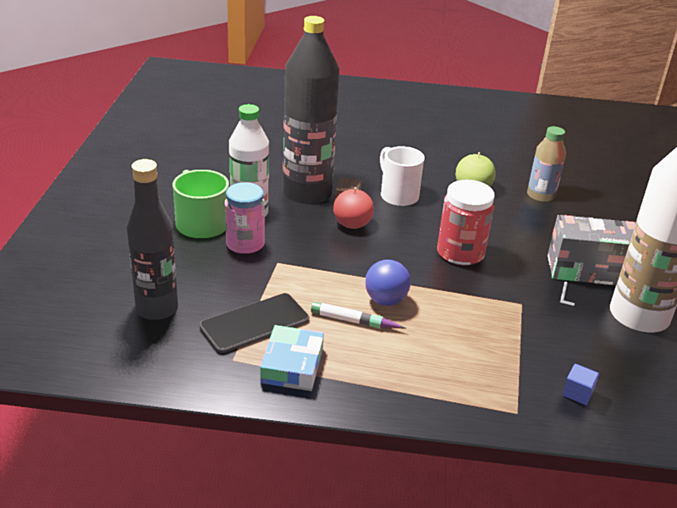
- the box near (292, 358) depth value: 3.5 feet.
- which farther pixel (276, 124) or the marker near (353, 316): Pixel (276, 124).
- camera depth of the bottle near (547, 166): 4.8 feet.
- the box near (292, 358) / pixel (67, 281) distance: 1.3 feet.
